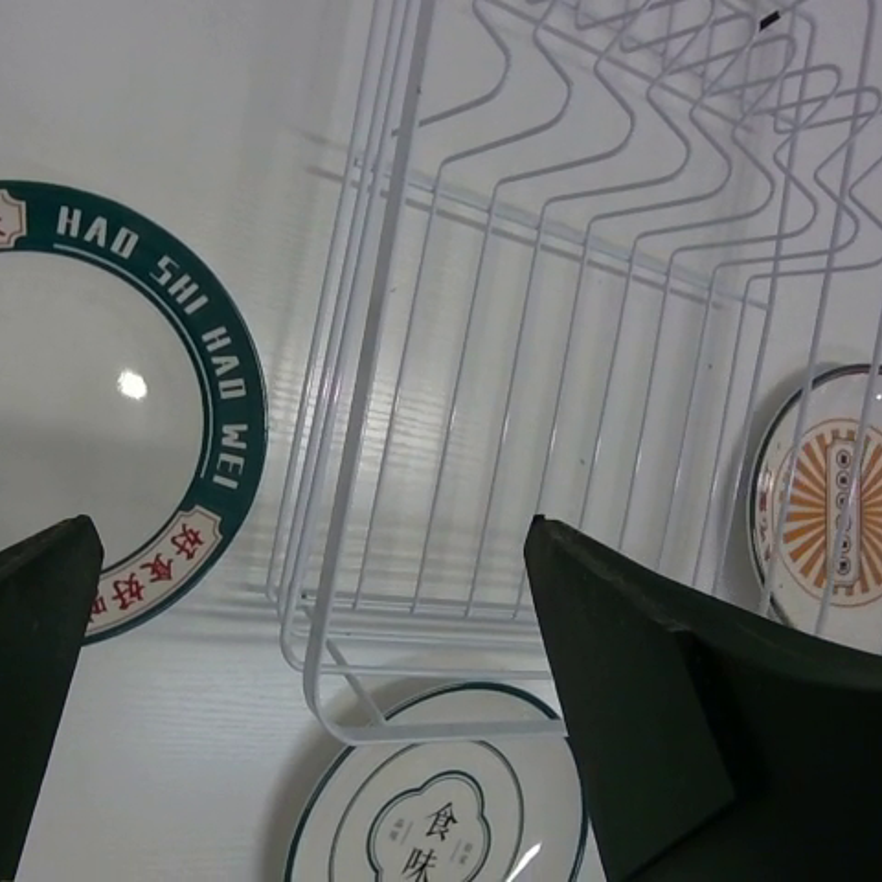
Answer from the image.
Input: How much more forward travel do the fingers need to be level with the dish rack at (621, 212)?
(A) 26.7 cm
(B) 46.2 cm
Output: A
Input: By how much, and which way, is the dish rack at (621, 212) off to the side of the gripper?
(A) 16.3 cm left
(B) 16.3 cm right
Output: B
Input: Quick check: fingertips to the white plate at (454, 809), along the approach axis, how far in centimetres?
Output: 1.4 cm
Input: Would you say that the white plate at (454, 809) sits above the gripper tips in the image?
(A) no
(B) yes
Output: A
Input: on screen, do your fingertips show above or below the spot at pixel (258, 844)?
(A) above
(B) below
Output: A
